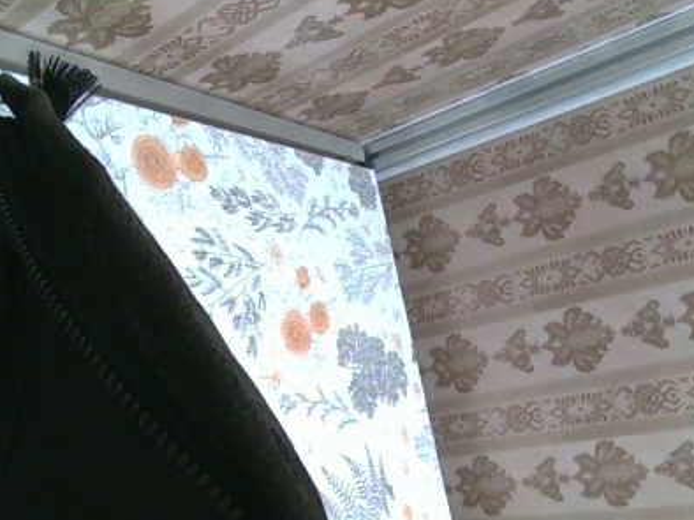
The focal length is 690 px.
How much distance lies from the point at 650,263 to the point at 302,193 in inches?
13.70

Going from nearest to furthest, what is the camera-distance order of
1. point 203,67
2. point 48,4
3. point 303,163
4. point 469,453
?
point 48,4 < point 203,67 < point 303,163 < point 469,453

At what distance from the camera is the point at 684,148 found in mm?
674

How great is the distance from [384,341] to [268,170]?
0.705ft

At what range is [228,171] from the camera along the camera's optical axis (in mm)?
550

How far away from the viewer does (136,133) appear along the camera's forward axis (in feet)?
1.551

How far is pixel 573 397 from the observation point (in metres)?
0.718

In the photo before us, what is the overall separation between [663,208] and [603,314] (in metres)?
0.116

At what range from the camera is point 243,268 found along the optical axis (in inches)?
20.94

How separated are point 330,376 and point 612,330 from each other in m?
0.304

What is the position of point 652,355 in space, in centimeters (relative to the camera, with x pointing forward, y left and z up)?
(68.1, -30.0, -9.4)

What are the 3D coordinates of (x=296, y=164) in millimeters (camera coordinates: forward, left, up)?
(641, 47, 86)

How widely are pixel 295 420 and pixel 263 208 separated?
0.579 ft

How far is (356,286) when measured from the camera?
0.675 m

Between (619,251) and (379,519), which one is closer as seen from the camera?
(379,519)

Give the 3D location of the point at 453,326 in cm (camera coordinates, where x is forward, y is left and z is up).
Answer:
(78.9, -12.1, -7.7)

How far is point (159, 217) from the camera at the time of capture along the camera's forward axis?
0.469m

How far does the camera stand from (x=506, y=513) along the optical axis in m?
0.749

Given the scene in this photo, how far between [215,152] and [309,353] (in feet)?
0.592

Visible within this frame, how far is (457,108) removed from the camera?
0.761 m

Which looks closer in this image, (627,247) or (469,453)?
(627,247)

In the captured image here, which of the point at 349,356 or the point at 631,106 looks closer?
the point at 349,356

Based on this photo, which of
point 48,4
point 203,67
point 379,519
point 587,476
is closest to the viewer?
point 48,4
